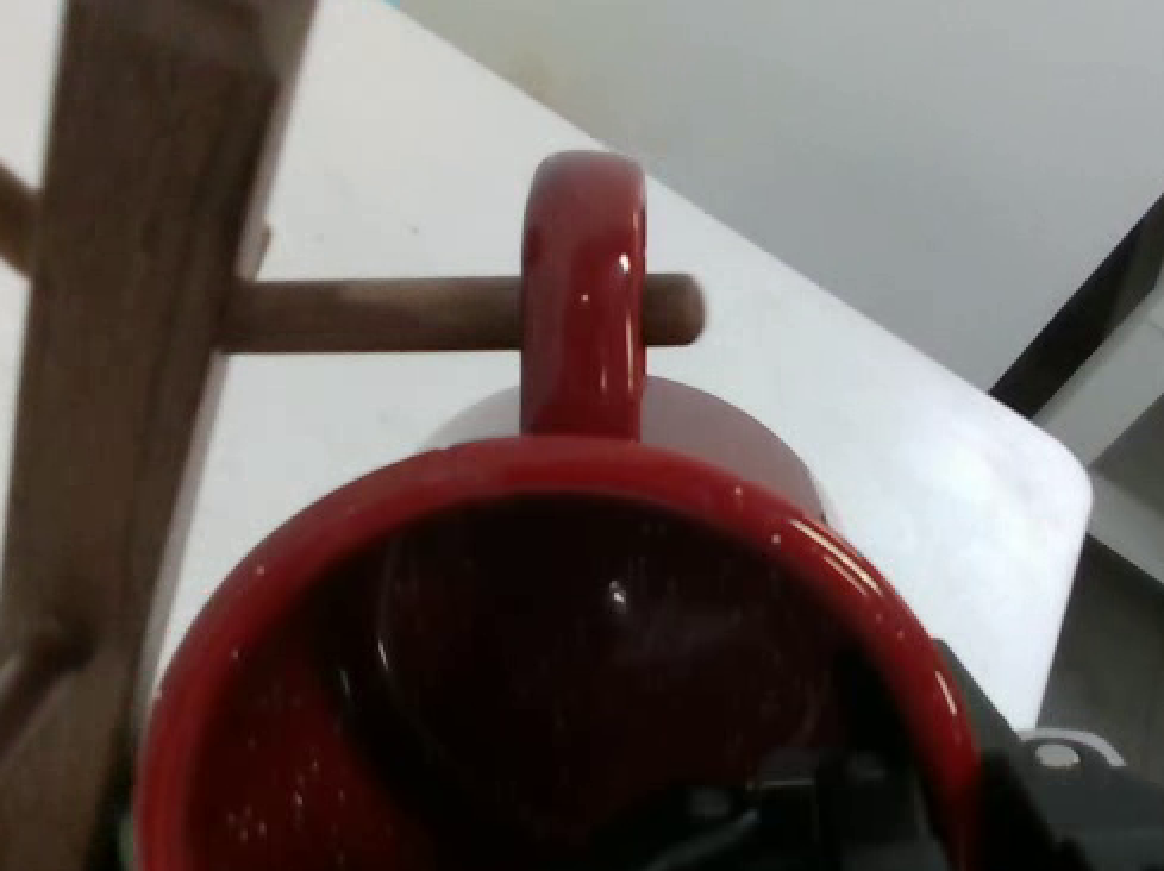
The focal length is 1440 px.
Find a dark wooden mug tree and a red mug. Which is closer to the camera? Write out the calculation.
Dark wooden mug tree: at (139, 236), depth ≈ 16.2 cm
Red mug: at (510, 638), depth ≈ 22.5 cm
Compare the depths: 16.2 < 22.5
Closer to the camera: dark wooden mug tree
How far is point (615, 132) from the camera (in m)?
1.13
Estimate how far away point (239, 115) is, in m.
0.15
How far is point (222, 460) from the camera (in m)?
0.49
